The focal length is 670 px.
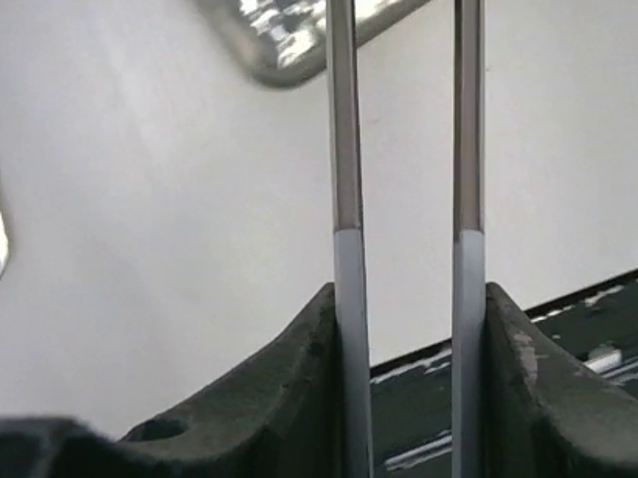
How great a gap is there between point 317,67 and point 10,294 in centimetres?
19.2

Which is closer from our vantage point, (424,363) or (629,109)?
(629,109)

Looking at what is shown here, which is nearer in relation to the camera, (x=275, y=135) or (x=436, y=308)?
(x=275, y=135)

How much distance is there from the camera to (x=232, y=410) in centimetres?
8.3

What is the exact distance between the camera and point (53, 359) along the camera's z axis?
38.1 centimetres

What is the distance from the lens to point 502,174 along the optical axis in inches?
14.14

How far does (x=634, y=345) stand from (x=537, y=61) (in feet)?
0.67

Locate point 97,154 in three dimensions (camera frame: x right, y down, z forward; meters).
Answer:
(-0.103, -0.041, 0.336)

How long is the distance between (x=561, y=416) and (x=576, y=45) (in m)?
0.30

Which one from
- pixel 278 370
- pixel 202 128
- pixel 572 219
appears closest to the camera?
pixel 278 370

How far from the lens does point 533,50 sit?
331 millimetres

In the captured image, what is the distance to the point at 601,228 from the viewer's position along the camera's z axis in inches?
14.96

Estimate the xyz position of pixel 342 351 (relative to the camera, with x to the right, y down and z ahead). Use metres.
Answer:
(0.004, 0.019, 0.117)

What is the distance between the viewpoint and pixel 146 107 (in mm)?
328

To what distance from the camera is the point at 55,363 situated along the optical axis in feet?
1.26

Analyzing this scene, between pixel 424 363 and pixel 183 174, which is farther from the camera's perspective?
pixel 424 363

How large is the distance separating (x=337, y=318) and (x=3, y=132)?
0.26 m

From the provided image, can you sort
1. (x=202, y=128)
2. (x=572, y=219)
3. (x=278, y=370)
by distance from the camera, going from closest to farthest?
(x=278, y=370), (x=202, y=128), (x=572, y=219)

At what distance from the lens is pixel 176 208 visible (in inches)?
13.83

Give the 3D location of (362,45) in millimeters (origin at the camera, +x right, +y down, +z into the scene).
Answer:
(22, -94, 323)

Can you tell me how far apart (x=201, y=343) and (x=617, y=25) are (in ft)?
0.93

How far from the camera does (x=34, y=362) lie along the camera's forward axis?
0.38m

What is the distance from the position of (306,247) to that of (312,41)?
110 millimetres
